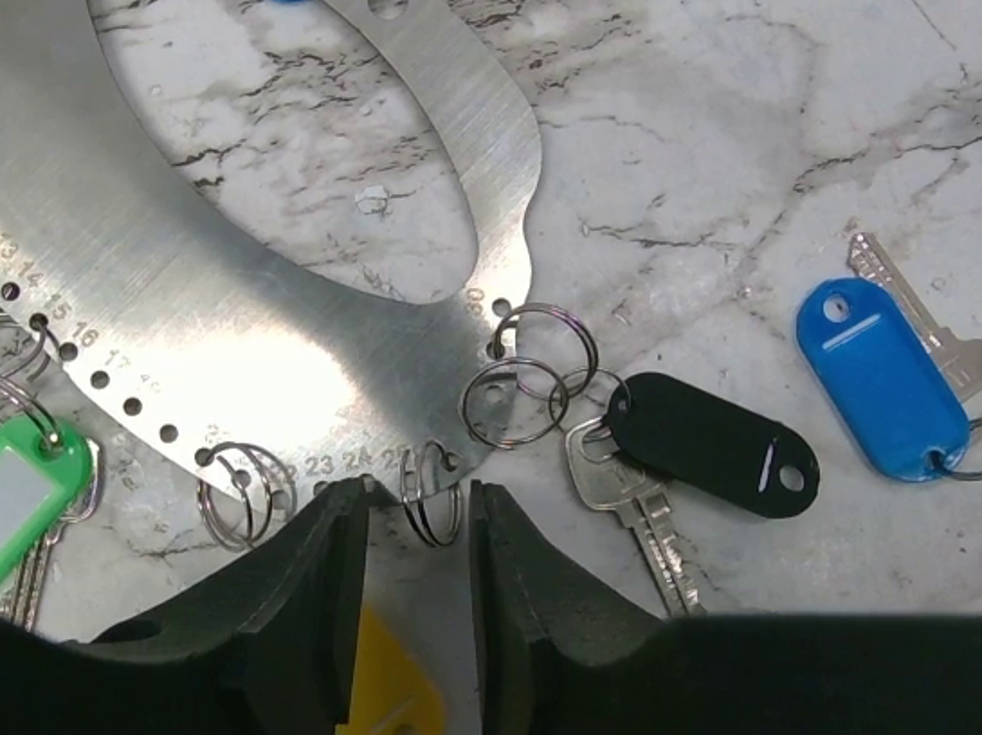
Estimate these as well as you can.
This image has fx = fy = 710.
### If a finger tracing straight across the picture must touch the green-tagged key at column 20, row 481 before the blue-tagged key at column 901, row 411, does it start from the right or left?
left

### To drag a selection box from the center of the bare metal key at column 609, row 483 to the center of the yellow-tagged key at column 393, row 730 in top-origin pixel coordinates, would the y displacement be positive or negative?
positive

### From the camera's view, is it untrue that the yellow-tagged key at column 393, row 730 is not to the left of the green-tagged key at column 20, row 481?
no

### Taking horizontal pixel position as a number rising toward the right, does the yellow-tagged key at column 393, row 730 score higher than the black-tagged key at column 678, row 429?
no

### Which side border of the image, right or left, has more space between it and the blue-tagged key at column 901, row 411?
left

